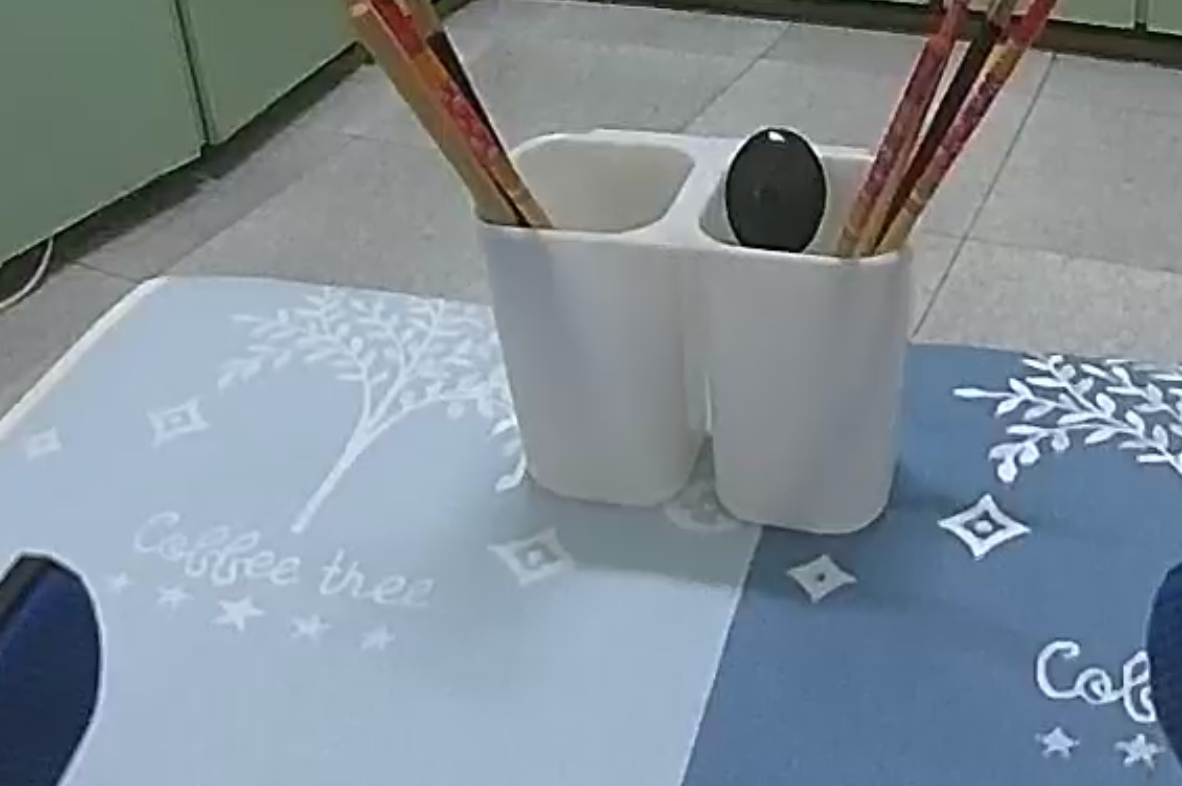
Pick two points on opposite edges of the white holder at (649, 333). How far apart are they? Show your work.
Real size ≈ 14.0 cm
Edge pixels: (494, 303), (904, 349)
Size in the image = √((904 − 494)² + (349 − 303)²) = 413 px
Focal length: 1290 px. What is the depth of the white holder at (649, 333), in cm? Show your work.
Depth = focal length × real size / size in the image = 1290 × 14.0 / 413 = 43.7 cm
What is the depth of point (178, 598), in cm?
44.1
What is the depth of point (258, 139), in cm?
206.1
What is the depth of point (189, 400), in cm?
55.3
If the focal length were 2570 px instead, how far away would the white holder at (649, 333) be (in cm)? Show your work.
Depth = focal length × real size / size in the image = 2570 × 14.0 / 413 = 87.1 cm
